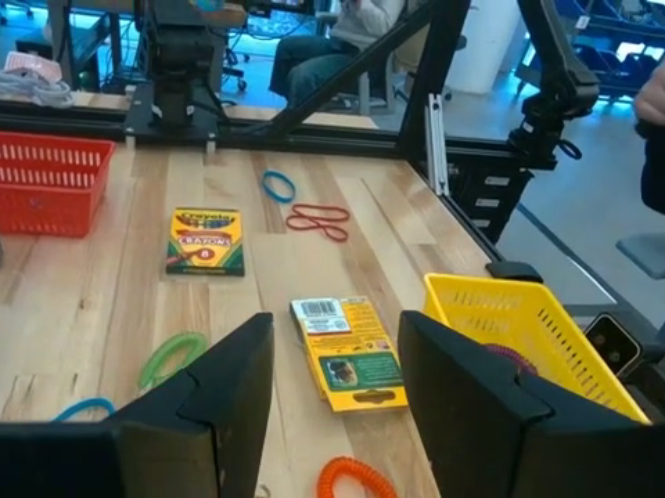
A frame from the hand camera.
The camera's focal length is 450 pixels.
- point <214, 163> depth (from camera) (inches): 23.3
- Distance (point <414, 242>, point <322, 208>) (inches): 4.6
- camera proximity point <420, 71> vs point <414, 242>: point <414, 242>
- point <392, 33>-point <568, 220> closer to camera: point <392, 33>
- lens-to-point <187, 155> distance (inches): 23.5
- point-to-point distance point <568, 220>–point <420, 71> (inches): 96.7
